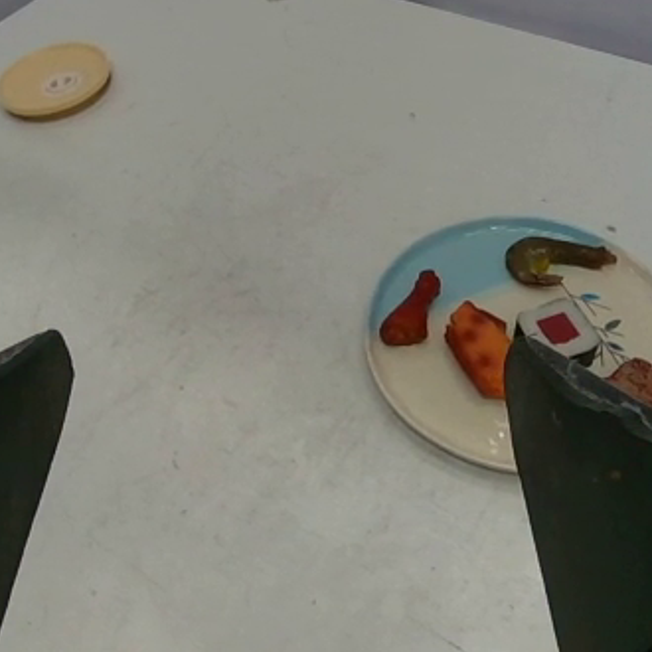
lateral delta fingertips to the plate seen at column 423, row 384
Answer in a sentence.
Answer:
The sideways correction needed to align the end effector with the plate seen at column 423, row 384 is 7.4 centimeters right.
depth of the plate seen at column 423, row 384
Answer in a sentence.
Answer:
From the lens, the plate seen at column 423, row 384 is about 49.9 centimeters away.
